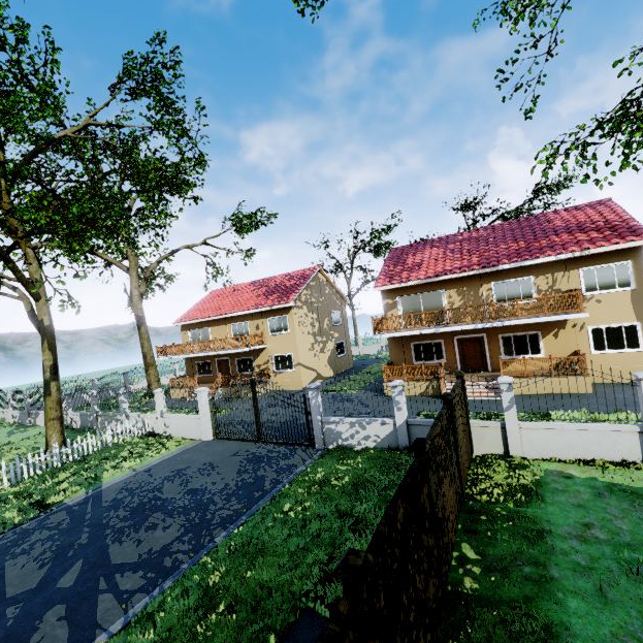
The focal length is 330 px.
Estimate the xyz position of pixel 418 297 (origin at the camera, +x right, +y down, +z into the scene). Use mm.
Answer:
(7905, -1930, 27083)

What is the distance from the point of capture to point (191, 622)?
18.4 ft

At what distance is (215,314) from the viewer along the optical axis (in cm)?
2864

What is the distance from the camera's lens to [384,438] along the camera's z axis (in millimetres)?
11887

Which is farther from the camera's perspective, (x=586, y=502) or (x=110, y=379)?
(x=110, y=379)

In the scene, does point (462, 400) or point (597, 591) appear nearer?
point (597, 591)

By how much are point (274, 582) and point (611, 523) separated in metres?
6.64

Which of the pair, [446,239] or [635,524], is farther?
[446,239]

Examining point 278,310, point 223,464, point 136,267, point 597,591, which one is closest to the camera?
point 597,591

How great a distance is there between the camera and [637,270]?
16.0 meters

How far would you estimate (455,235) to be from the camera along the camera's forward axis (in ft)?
78.3

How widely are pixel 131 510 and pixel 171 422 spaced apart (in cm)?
757

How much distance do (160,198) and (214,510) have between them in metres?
28.8

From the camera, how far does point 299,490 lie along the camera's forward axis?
9.71 m

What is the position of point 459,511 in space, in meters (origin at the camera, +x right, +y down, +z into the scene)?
(3.09, 4.25, 7.46)

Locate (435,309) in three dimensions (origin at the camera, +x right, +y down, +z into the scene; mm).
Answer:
(9056, -980, 26525)

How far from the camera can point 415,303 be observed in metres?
27.2

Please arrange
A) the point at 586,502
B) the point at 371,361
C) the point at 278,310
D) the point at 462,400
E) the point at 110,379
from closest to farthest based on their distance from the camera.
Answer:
the point at 586,502 < the point at 462,400 < the point at 278,310 < the point at 371,361 < the point at 110,379

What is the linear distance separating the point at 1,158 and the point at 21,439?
1646 centimetres

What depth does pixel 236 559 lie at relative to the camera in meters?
7.08

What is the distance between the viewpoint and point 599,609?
488 centimetres

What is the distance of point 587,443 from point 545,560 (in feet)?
15.7

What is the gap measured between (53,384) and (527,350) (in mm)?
24967
